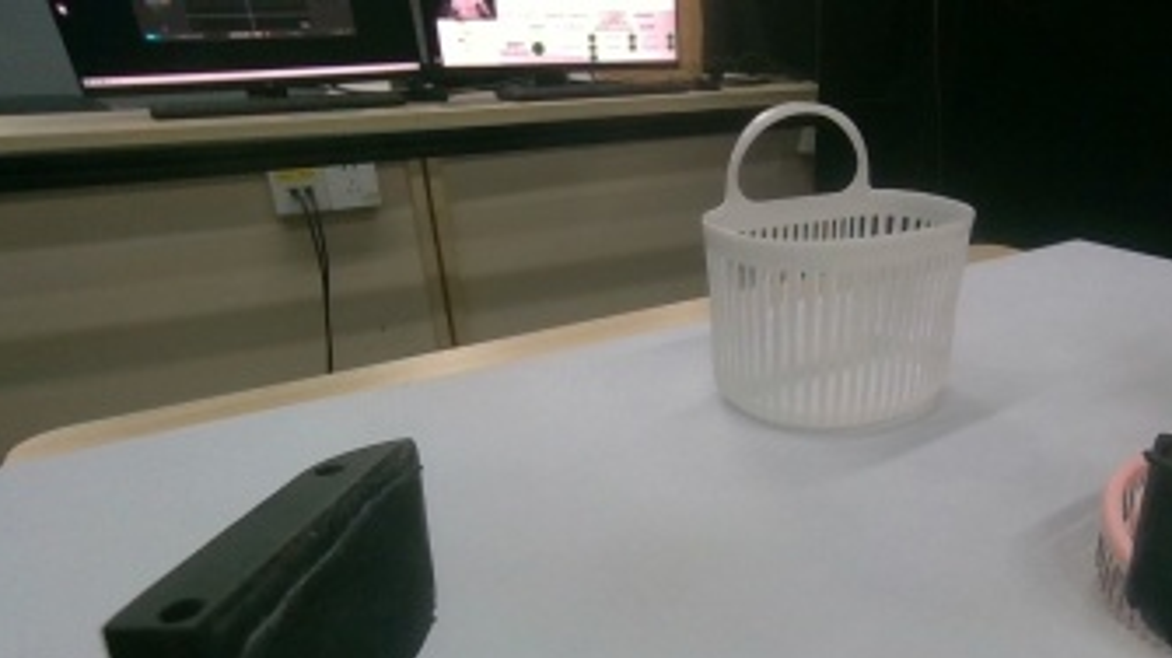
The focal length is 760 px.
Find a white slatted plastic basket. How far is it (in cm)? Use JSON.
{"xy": [841, 264], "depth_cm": 32.4}
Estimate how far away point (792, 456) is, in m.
0.35
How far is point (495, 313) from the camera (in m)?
1.58
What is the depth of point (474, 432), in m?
0.37
